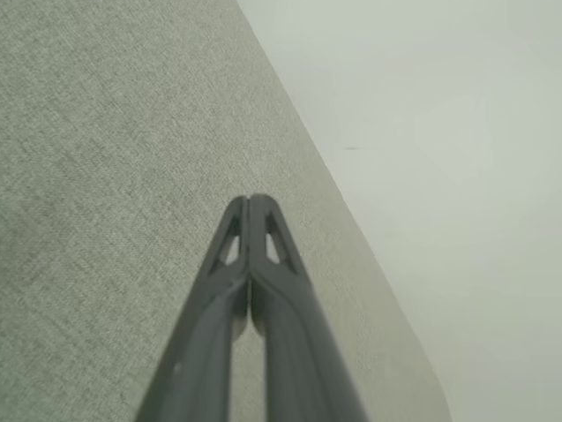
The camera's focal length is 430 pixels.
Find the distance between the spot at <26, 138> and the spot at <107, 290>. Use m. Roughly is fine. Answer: approximately 0.07 metres
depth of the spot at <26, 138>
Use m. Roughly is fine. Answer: approximately 0.16 metres
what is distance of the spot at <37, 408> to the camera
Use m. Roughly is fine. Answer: approximately 0.14 metres
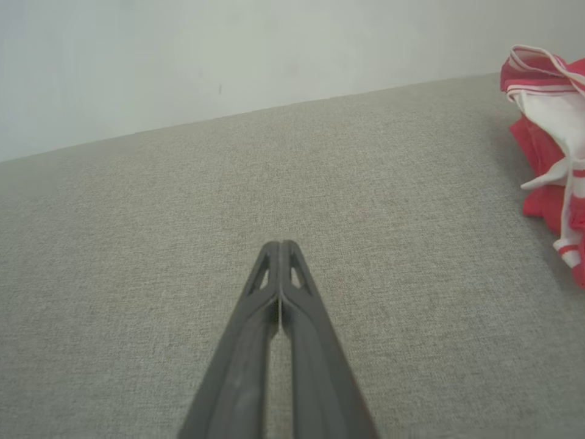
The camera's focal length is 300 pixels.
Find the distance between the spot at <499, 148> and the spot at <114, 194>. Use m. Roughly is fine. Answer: approximately 0.32 metres
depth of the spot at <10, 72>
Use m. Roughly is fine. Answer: approximately 0.55 metres
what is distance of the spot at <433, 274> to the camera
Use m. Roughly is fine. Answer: approximately 0.16 metres
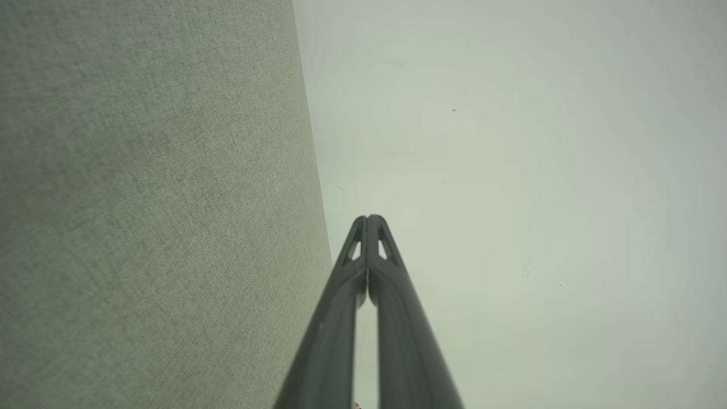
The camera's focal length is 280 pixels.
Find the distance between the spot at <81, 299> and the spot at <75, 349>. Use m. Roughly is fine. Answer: approximately 0.02 metres
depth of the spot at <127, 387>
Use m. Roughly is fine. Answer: approximately 0.14 metres
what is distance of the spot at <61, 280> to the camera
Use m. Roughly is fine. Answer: approximately 0.11 metres
